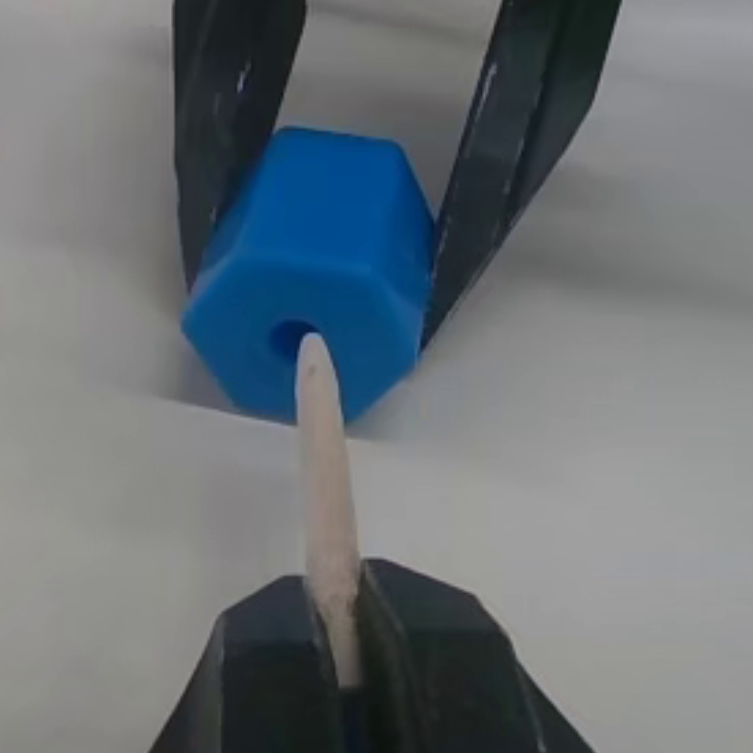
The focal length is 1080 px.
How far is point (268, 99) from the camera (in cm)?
15.8
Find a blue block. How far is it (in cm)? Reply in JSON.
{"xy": [323, 246], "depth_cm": 13.3}
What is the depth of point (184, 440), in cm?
14.8
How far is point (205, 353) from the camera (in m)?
0.143
